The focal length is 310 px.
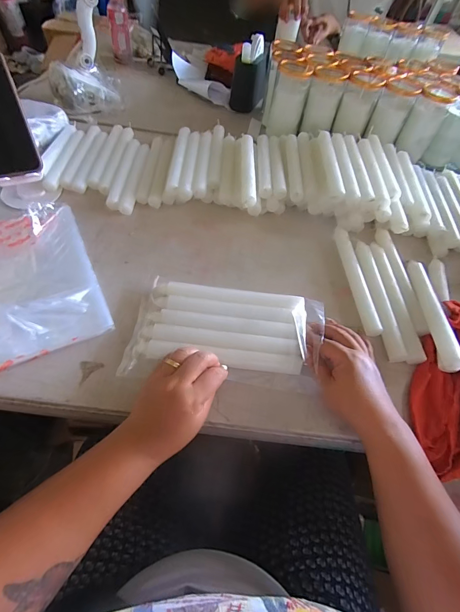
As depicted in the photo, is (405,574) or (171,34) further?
(171,34)

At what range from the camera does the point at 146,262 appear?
0.468 metres

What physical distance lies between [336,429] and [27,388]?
0.357 metres

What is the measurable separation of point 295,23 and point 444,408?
1.169 metres

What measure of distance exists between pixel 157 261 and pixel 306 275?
0.229 m

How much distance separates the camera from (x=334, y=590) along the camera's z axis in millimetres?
360

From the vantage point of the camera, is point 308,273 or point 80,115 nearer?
point 308,273

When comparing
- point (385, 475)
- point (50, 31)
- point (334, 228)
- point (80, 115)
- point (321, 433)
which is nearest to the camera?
point (385, 475)

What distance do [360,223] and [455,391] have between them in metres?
0.294

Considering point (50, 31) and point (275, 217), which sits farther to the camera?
point (50, 31)

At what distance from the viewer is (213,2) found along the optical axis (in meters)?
1.501

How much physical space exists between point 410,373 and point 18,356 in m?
0.473

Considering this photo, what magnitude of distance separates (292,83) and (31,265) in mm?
597

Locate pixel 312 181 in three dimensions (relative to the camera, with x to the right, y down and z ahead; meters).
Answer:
(0.137, -0.207, 0.513)

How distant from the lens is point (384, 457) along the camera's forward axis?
0.303 meters

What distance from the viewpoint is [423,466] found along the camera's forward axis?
0.293m

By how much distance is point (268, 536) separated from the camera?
42.2 cm

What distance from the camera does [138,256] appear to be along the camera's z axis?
0.474m

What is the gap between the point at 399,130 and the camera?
662 millimetres

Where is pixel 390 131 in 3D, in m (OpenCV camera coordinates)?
(0.348, -0.377, 0.666)

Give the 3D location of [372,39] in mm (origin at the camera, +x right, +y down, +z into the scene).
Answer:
(435, -818, 943)

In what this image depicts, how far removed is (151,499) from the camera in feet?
1.540

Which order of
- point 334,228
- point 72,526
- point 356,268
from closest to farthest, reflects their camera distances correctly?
point 72,526 → point 356,268 → point 334,228
